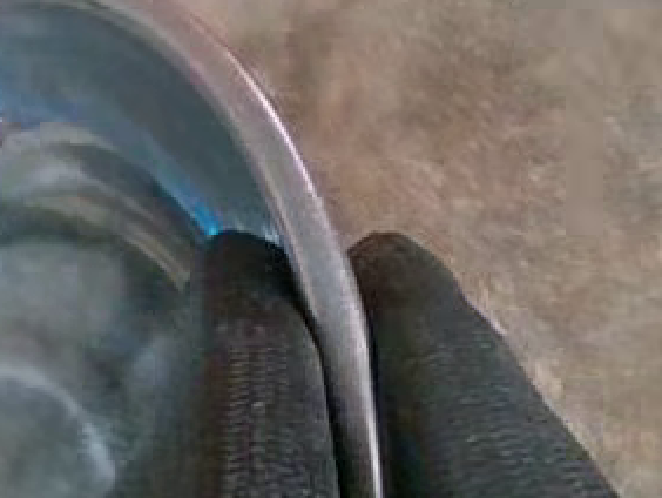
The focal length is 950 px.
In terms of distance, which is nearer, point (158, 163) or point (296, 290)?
point (296, 290)

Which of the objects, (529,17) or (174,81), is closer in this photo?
(174,81)

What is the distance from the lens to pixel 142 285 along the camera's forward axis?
0.466 feet

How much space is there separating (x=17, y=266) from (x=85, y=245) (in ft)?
0.05

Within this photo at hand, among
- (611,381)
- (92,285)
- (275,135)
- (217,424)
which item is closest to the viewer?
(217,424)

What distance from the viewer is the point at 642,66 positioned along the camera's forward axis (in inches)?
5.56

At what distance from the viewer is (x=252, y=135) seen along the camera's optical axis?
8.9cm

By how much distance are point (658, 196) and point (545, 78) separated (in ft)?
0.09

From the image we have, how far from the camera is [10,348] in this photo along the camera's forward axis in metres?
0.15

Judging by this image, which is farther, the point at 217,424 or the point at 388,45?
the point at 388,45

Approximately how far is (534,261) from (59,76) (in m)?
0.07

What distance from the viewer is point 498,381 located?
7.2 cm

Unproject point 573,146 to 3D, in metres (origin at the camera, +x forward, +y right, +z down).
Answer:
(0.141, 0.035, -0.015)

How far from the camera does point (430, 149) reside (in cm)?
15.0

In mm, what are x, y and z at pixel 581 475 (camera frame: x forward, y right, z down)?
(66, 16, 15)

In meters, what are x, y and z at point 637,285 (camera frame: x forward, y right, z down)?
(0.128, 0.039, 0.004)

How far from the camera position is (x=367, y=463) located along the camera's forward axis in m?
0.07

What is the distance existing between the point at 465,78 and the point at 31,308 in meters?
0.08

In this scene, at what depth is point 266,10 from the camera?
17.8cm

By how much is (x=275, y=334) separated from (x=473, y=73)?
0.09 meters

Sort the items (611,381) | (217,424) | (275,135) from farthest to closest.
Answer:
1. (611,381)
2. (275,135)
3. (217,424)

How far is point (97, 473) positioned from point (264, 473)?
0.08 metres

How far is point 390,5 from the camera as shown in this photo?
0.17 meters
